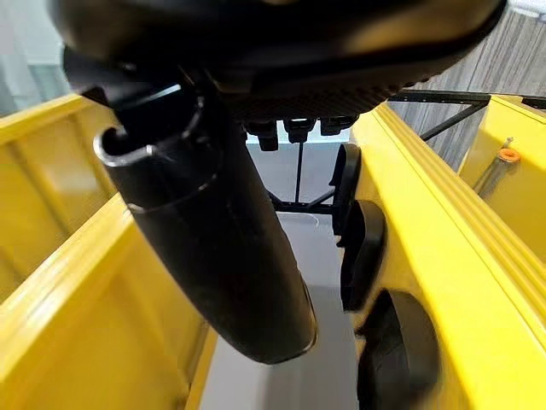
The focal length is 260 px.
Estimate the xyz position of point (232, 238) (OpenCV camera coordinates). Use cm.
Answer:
(-1.0, 0.6, 6.3)

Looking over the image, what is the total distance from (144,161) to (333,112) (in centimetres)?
4.5

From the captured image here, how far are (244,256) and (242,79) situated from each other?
0.040m

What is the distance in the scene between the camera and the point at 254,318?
7.4 cm

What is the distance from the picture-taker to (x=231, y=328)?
75 millimetres

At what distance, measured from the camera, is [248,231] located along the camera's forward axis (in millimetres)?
64

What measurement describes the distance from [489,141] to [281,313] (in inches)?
33.99

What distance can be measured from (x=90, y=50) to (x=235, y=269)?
5.2 cm

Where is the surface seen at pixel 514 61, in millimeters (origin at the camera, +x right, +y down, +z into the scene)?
(829, -519, 865)

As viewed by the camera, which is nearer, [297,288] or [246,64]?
[246,64]

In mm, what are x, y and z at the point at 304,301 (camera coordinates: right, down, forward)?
(11, 28, 84)

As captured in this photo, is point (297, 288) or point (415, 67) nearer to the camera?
point (415, 67)

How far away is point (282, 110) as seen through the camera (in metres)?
0.062

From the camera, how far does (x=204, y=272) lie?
65mm

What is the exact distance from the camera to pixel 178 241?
6.0 centimetres

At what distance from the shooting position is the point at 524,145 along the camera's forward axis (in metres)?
0.579

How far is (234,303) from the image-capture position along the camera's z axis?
0.232 feet

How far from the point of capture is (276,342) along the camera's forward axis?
0.081 m

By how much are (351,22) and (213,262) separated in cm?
5.6
